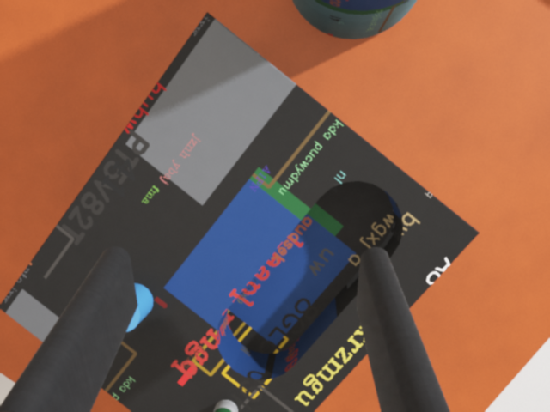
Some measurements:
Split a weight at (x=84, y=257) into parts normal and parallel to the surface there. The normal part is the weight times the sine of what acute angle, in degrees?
Approximately 90 deg
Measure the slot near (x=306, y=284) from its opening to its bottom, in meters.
Approximately 0.02m
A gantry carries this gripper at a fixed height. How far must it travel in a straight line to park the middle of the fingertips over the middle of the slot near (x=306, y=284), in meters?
Approximately 0.02m
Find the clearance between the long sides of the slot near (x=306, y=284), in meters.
Approximately 0.03m
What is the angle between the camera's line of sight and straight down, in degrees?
Approximately 10 deg
